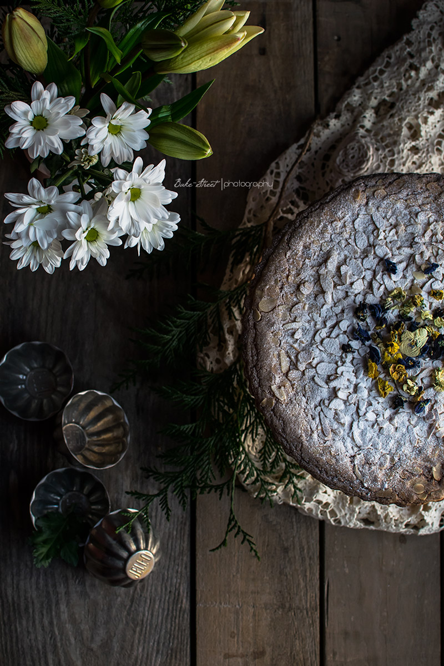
depth at the white daisy flower at (x=43, y=122) - 516 mm
depth at the surface at (x=351, y=251) - 617 mm
depth at the lily bud at (x=202, y=54) - 517 mm
depth at the fluted tin mold at (x=70, y=495) - 708 mm
depth at the surface at (x=137, y=263) - 727 mm
depth at the surface at (x=240, y=92) - 746 mm
the surface at (x=397, y=320) z distance from camera - 607 mm
true distance the lily bud at (x=202, y=54) to the fluted tin mold at (x=70, y=495) - 404 mm
